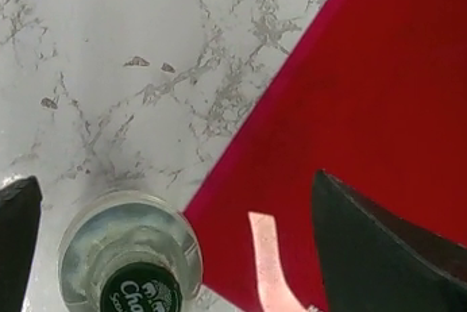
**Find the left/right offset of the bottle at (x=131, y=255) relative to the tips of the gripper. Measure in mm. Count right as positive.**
-14

